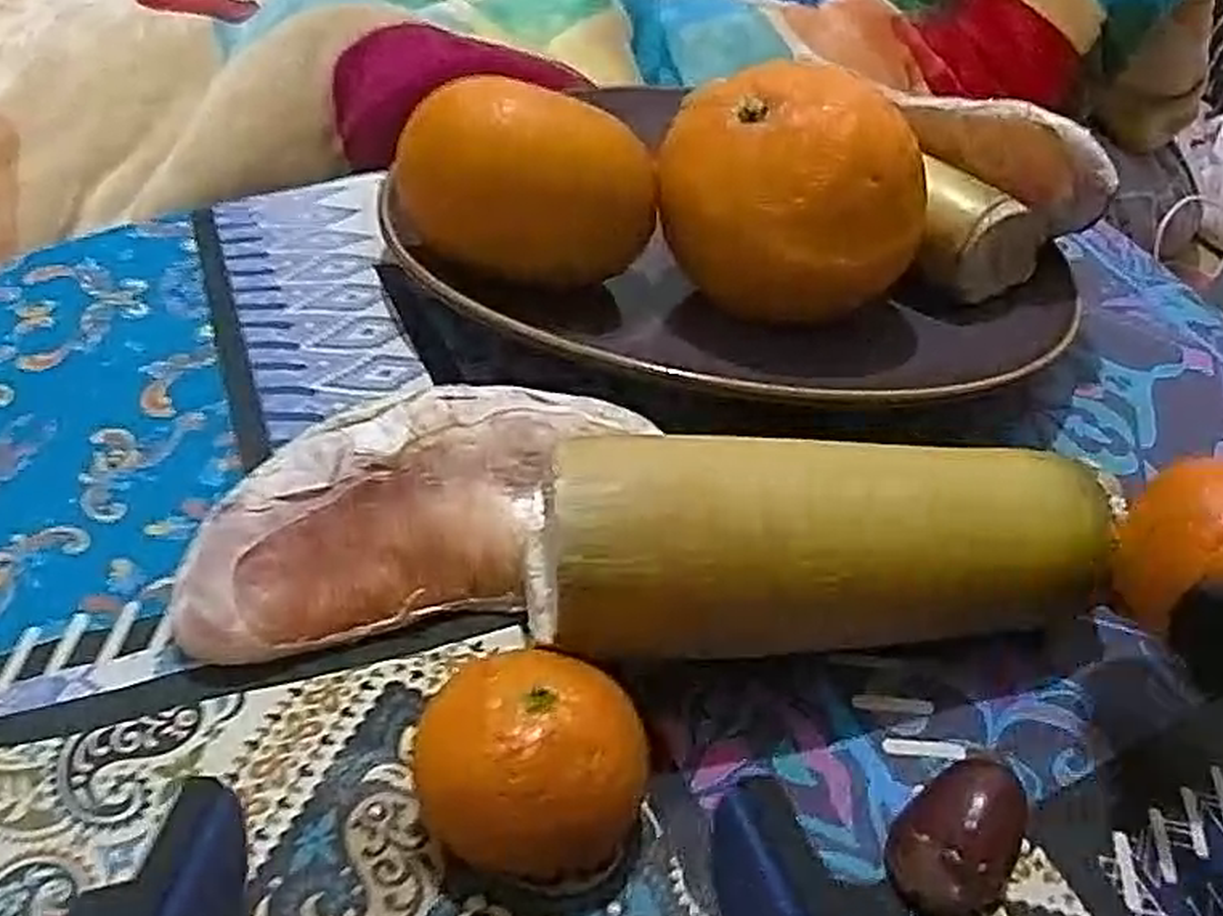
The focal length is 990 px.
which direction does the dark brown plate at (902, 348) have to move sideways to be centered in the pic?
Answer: Left
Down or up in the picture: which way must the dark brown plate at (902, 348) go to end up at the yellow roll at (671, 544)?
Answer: Down
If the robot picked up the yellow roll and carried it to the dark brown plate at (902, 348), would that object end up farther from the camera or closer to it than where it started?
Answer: Farther
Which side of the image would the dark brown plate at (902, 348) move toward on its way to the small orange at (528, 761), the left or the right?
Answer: Left
